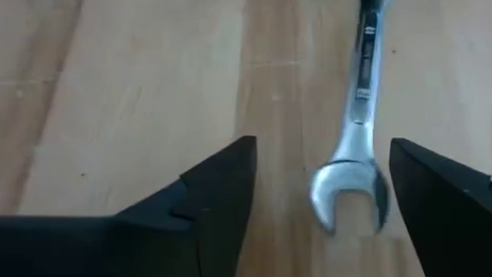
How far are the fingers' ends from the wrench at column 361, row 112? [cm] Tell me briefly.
About 3.4 cm from the wrench at column 361, row 112.

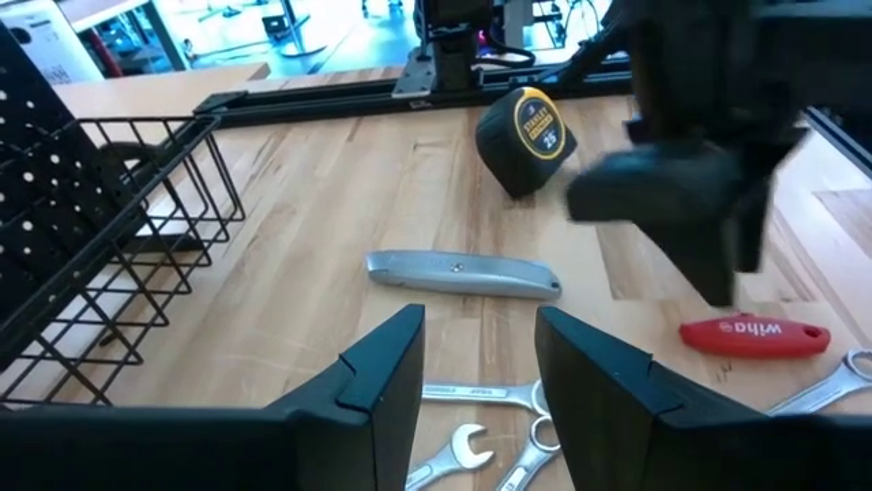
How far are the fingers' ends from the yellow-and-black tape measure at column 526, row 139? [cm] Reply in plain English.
About 28.6 cm from the yellow-and-black tape measure at column 526, row 139.

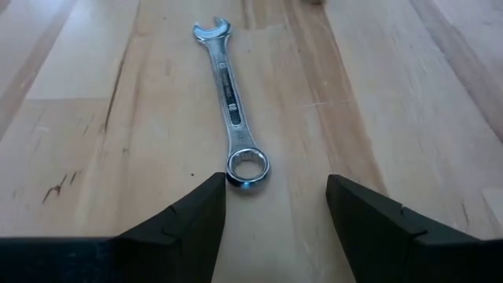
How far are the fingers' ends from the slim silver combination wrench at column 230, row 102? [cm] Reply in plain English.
About 5.0 cm from the slim silver combination wrench at column 230, row 102.

